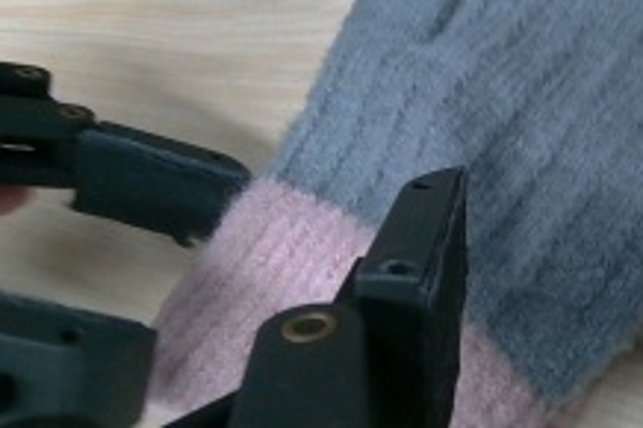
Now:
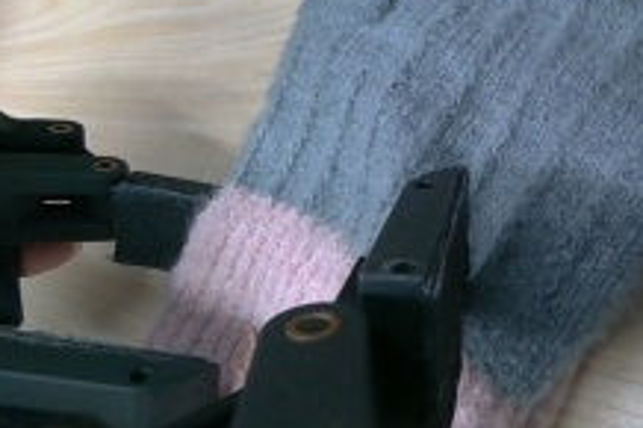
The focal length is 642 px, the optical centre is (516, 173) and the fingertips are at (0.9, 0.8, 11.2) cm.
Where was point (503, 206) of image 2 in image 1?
[540, 223]
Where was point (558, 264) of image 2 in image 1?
[592, 280]
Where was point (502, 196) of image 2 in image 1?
[538, 214]
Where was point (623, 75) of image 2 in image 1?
out of view
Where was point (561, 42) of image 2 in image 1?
[604, 84]
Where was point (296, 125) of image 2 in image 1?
[342, 131]
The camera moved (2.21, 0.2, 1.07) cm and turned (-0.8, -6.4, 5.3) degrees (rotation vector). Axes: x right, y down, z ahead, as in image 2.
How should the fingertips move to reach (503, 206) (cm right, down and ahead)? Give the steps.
Match in image 1: (540, 223)
Lens distortion: small
Corrected for the turn = (540, 223) rotated by (0.8, 6.4, -5.3) degrees = (616, 209)
Shift in x = 616 - 503 = 113 px
Pixels from centre = 616 - 516 = 100 px
Depth = (focal length · move right - pixels from centre · move ahead) / shift = (642 · 2.21 - 100 · 1.07) / 113 = (1418.82 - 107) / 113 = 1311.82 / 113 = 11.6 cm
Right of the camera = (x - centre x) · depth / focal length = (503 - 516) · 11.6 / 642 = -0.2 cm
Down from the camera = (y - centre y) · depth / focal length = (206 - 173) · 11.6 / 642 = 0.6 cm
From the fingertips = (right, down, depth) - fingertips = (-0.2, 0.6, 11.6) - (0.9, 0.8, 11.2) = (-1.1, -0.2, 0.4) cm
Would the fingertips close on that exact spot? yes
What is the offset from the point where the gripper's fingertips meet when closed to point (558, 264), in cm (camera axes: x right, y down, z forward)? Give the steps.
Match in image 1: (592, 280)
Lens distortion: small
Corrected for the turn = (592, 280) rotated by (0.8, 6.4, -5.3) degrees = (675, 262)
Shift in x = 675 - 558 = 117 px
Pixels from centre = 675 - 516 = 159 px
Depth = (focal length · move right - pixels from centre · move ahead) / shift = (642 · 2.21 - 159 · 1.07) / 117 = (1418.82 - 170.13) / 117 = 1248.69 / 117 = 10.7 cm
Right of the camera = (x - centre x) · depth / focal length = (558 - 516) · 10.7 / 642 = 0.7 cm
Down from the camera = (y - centre y) · depth / focal length = (264 - 173) · 10.7 / 642 = 1.5 cm
From the fingertips = (right, down, depth) - fingertips = (0.7, 1.5, 10.7) - (0.9, 0.8, 11.2) = (-0.2, 0.7, -0.5) cm
Would the fingertips close on that exact spot? yes
